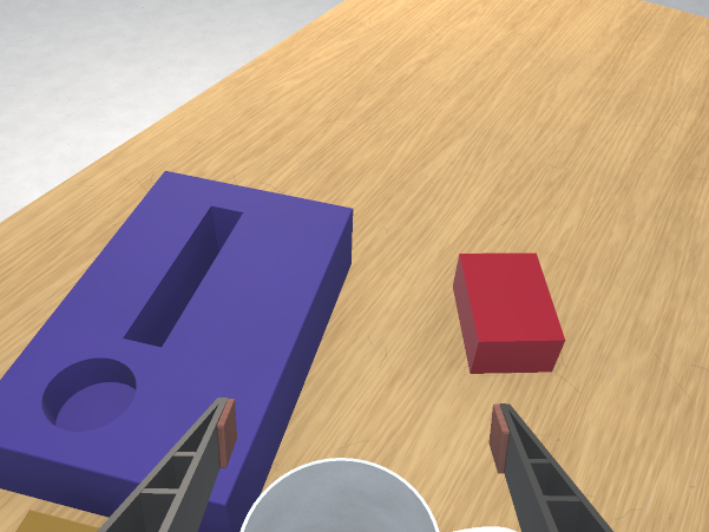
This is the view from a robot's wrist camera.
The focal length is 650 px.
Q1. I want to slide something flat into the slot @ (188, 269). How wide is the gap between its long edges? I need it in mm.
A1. 21

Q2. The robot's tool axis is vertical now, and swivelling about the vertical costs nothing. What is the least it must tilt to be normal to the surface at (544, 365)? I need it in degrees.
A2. 90

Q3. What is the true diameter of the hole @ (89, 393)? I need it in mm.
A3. 41

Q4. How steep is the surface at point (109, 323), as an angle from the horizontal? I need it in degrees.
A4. 0

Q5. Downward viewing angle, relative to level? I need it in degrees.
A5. 44

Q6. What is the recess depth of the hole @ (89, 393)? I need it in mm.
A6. 20

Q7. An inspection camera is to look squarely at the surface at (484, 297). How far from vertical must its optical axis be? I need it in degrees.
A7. 0

